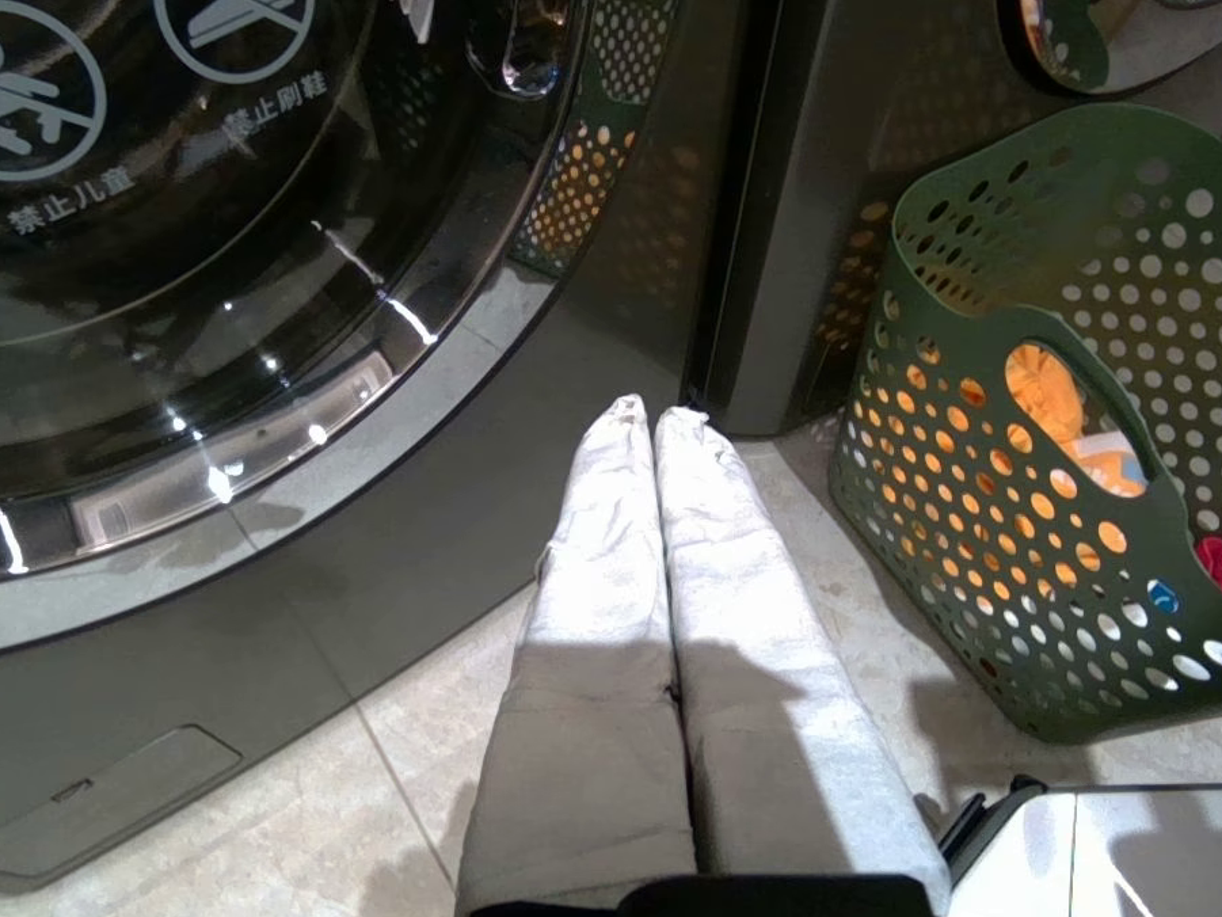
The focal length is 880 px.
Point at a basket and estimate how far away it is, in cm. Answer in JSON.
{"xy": [1059, 596], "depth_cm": 56.5}
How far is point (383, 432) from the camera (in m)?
0.455
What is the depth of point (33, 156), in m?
0.275
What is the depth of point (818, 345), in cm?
73.7
